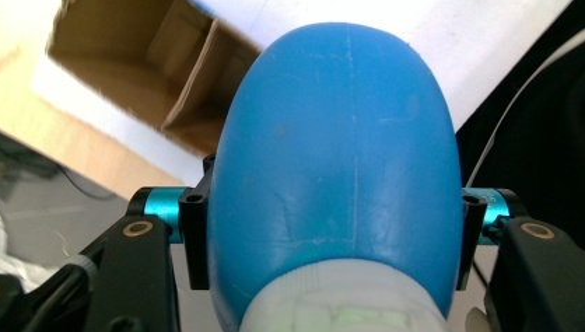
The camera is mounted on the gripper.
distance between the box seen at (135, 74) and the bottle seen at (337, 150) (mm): 310
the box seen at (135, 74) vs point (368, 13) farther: point (368, 13)
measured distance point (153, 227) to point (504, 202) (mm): 99
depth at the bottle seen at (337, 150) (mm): 66
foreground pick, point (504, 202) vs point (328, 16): point (504, 202)
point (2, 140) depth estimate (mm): 1066
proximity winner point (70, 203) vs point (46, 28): point (46, 28)
